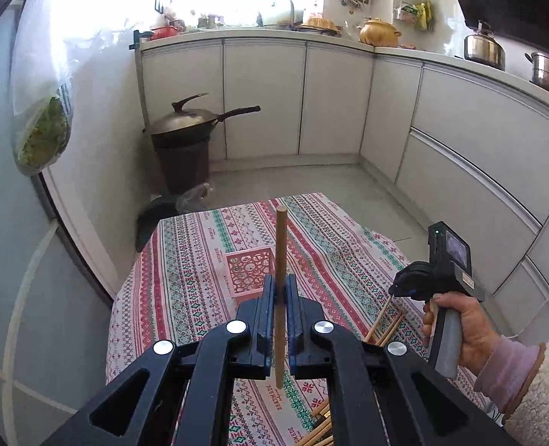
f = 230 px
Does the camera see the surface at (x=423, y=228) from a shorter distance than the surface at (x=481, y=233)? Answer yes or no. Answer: No.
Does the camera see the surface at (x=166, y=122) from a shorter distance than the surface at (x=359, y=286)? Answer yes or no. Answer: No.
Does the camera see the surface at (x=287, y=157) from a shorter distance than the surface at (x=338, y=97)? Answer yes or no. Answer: No.
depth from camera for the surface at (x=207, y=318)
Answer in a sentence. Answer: In this image, the depth of the surface at (x=207, y=318) is roughly 34.9 centimeters.
